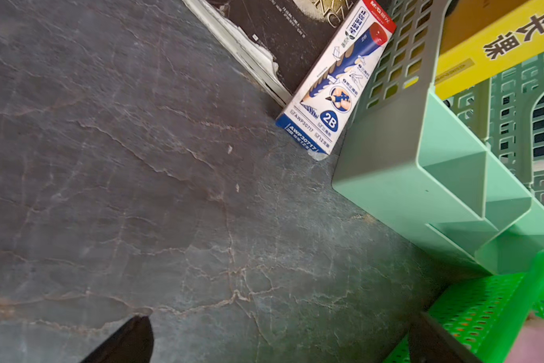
required lateral move for the basket at (481, 309): right
fingers to the basket at (481, 309) forward along the approach axis (meters): 0.10
